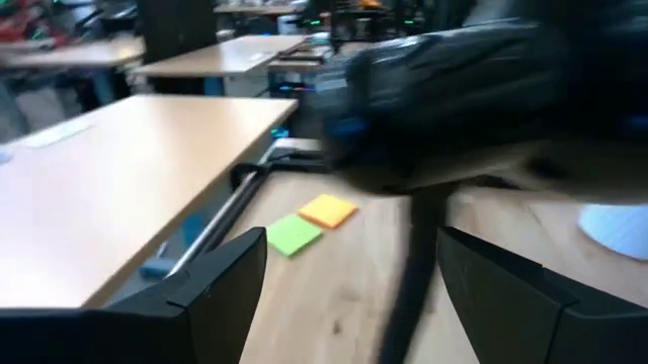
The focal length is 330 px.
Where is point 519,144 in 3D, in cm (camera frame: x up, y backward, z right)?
(1.0, -7.7, 4.6)

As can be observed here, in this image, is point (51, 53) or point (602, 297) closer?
point (602, 297)

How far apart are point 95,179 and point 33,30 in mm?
2950

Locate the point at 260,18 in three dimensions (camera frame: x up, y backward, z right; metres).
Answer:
(1.861, -3.647, -0.735)

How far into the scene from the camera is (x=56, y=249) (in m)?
0.530

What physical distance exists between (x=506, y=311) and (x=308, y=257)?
42.2 centimetres

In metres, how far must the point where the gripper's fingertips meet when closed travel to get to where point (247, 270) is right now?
0.039

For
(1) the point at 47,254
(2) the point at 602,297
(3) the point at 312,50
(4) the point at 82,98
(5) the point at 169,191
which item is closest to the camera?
(2) the point at 602,297

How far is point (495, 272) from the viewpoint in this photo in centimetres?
7.6

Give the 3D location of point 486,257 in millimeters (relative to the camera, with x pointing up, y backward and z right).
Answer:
(-18, -80, 39)

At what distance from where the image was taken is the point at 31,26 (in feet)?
8.661

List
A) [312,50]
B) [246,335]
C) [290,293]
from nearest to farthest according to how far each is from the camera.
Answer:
1. [246,335]
2. [290,293]
3. [312,50]

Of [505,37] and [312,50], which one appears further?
[312,50]

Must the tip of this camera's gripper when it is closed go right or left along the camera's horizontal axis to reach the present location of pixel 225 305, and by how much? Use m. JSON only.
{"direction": "left", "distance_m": 0.033}

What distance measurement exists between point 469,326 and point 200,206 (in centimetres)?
65.9

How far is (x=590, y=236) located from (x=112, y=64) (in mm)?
2455

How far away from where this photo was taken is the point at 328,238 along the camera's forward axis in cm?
51.7

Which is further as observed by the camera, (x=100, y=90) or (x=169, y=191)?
(x=100, y=90)

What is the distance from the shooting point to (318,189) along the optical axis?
0.640 meters

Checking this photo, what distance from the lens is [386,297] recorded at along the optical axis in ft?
1.358

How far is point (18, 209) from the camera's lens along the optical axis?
2.085ft

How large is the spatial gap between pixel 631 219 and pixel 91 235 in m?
0.830

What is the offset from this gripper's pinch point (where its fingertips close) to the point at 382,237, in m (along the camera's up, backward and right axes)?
(-0.063, -0.407, 0.078)

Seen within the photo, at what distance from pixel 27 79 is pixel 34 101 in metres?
0.175

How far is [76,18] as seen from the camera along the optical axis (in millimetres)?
2891

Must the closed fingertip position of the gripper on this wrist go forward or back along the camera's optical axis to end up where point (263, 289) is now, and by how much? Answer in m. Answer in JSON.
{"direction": "forward", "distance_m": 0.320}

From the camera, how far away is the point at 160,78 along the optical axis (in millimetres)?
2040
